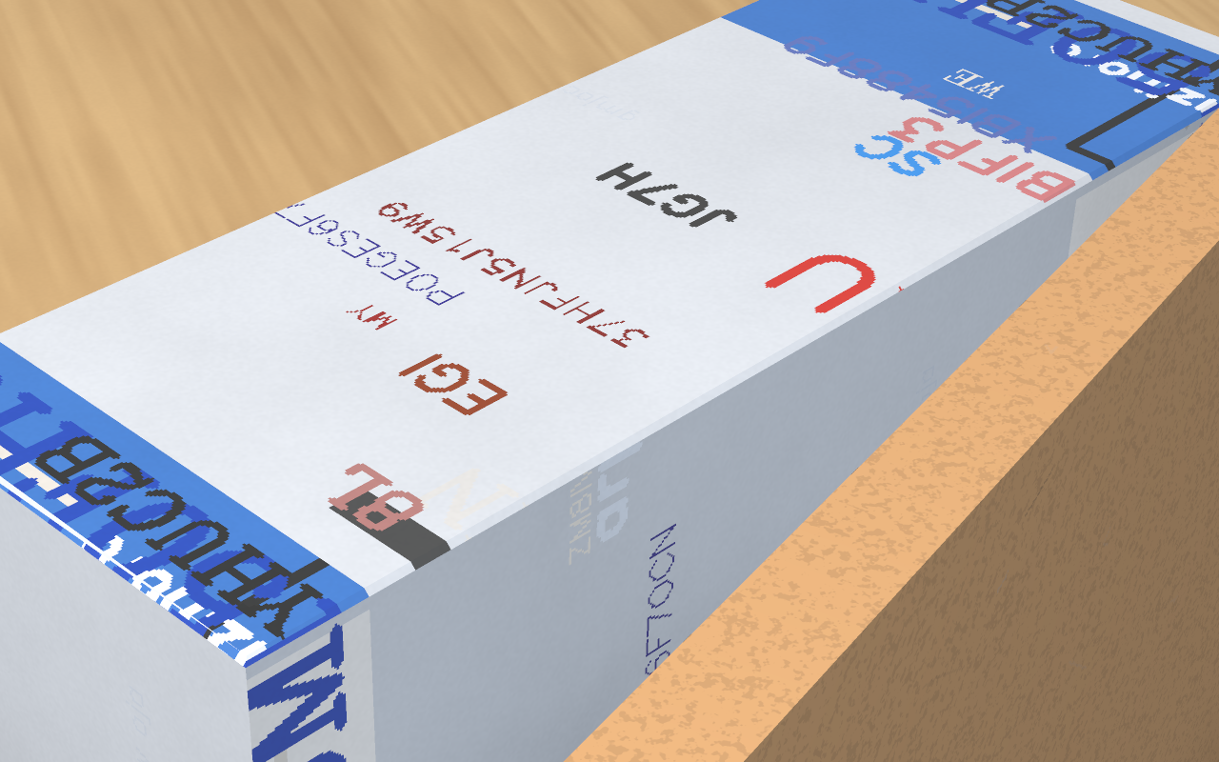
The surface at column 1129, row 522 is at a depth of ten inches.
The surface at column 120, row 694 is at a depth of twelve inches.
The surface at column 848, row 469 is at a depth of fourteen inches.
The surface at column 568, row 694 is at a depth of twelve inches.
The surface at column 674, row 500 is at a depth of twelve inches.
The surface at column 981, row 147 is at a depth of fifteen inches.
